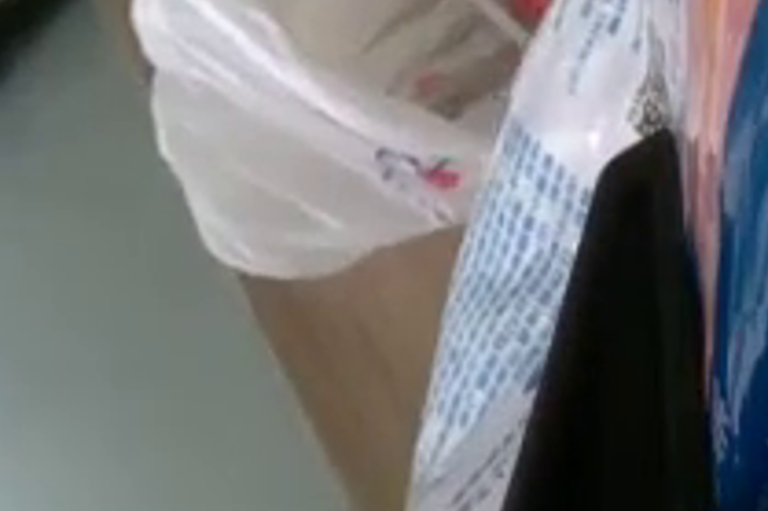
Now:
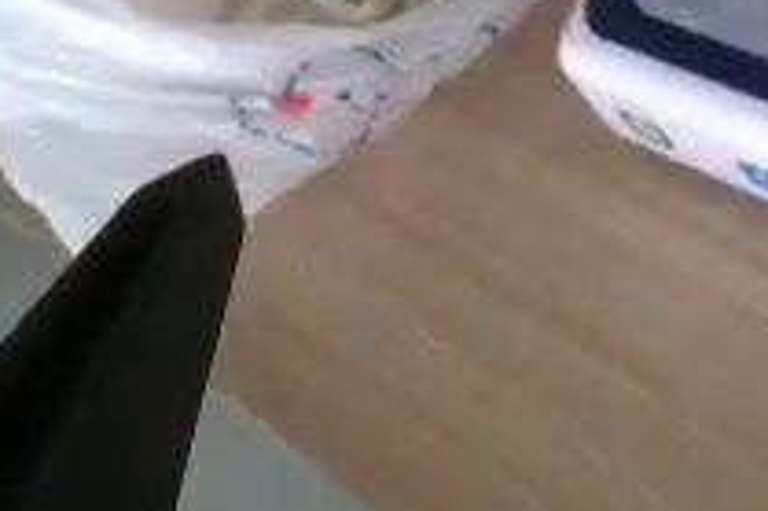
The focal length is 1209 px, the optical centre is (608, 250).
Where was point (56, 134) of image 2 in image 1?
[211, 99]
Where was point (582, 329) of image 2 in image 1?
hidden
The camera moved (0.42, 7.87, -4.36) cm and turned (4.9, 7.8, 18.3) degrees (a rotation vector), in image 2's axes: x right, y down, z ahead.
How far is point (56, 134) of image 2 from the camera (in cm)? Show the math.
Same point in image 1: (211, 99)
Lens distortion: small
Corrected for the turn = (211, 99) rotated by (-4.9, -7.8, -18.3) degrees = (10, 362)
Parallax in y = 362 − 134 = 228 px
Pixels from centre = 362 − 250 = 112 px
Depth = (focal length × move down − pixels from centre × move ahead) / parallax = (1209 × 7.87 − 112 × (-4.36)) / 228 = (9514.83 − (-488.32)) / 228 = 10003.15 / 228 = 43.9 cm
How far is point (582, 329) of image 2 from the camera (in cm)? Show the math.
Same point in image 1: hidden, so can't triangulate
Depth ≈ 40.2 cm
